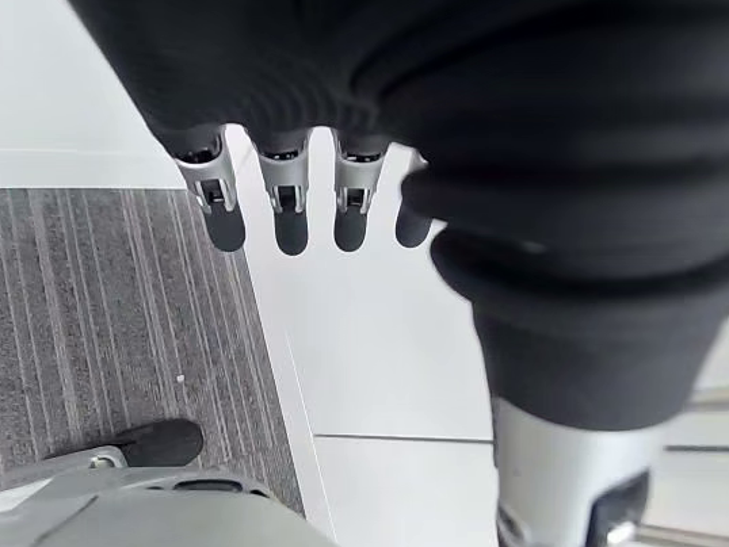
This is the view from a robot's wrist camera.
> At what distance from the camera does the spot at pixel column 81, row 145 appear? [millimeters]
roughly 464mm
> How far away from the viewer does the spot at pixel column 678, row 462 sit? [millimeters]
roughly 165mm
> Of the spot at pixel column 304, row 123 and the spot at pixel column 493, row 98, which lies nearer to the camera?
the spot at pixel column 493, row 98
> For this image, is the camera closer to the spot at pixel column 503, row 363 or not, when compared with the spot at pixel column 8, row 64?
yes
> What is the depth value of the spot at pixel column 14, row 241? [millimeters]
roughly 519mm
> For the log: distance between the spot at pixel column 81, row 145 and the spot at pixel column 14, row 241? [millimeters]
roughly 179mm
